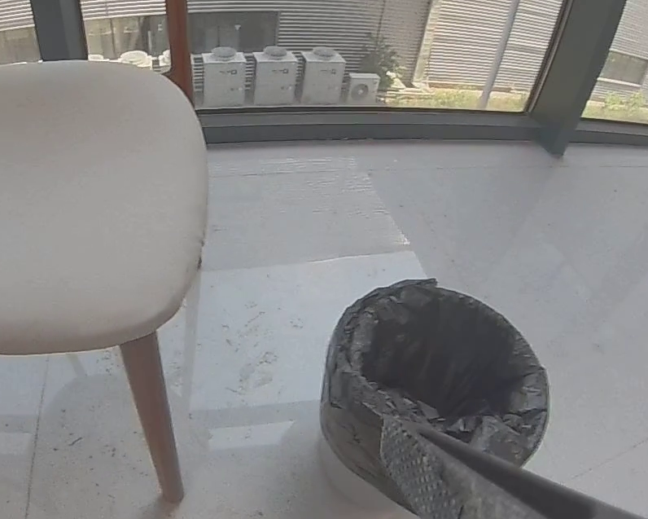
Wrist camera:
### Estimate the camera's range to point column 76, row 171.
around 27.6 cm

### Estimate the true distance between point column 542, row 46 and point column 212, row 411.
around 132.7 cm

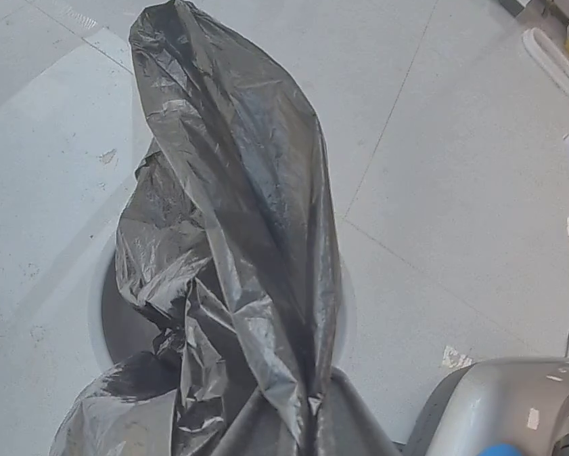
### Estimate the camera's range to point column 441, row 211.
around 75.2 cm

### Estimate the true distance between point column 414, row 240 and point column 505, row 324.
around 31.6 cm

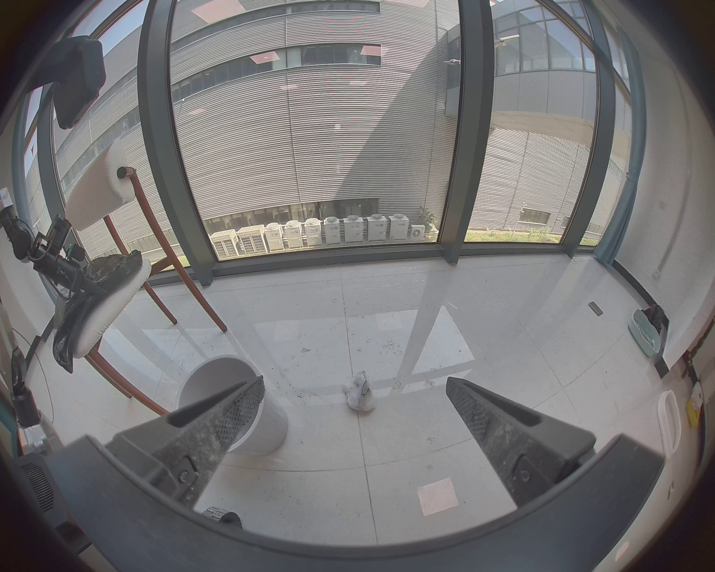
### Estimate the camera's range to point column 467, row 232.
around 107.0 cm

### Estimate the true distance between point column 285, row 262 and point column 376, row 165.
around 68.6 cm

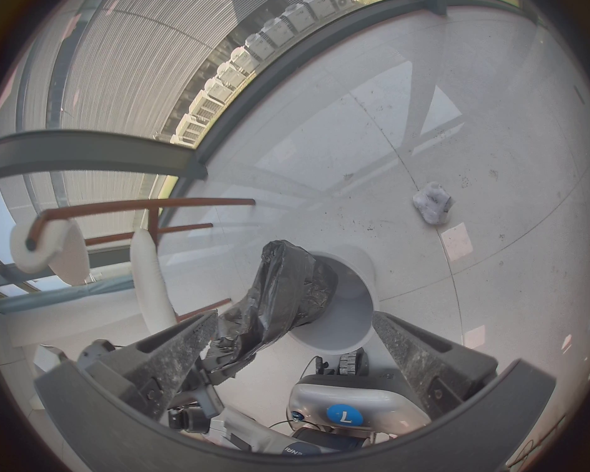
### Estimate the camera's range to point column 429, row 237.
around 37.0 cm

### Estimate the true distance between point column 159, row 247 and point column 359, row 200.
around 181.2 cm

